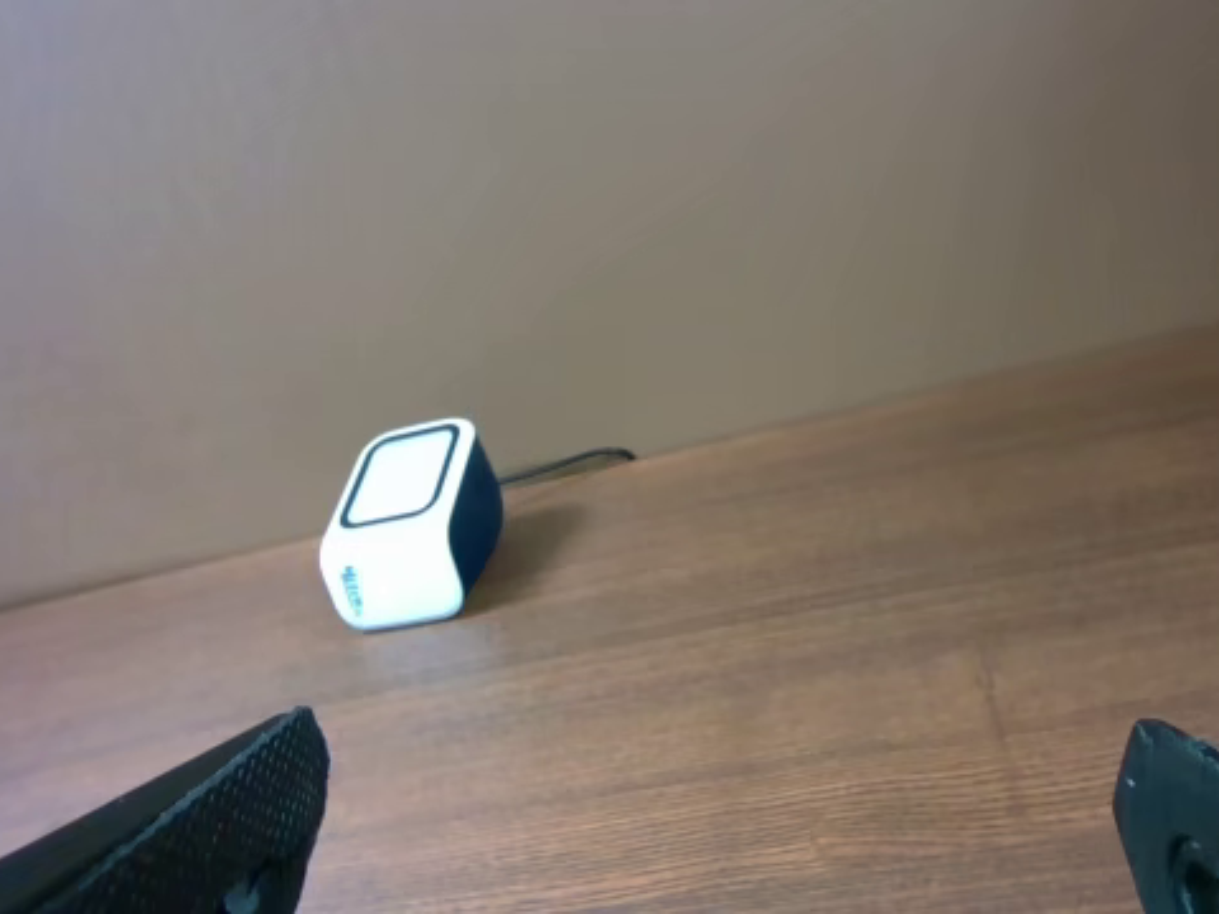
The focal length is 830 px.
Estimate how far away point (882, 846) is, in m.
0.290
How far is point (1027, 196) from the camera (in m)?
0.557
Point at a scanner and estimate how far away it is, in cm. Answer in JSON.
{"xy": [407, 559], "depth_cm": 49.1}
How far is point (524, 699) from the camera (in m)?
0.417
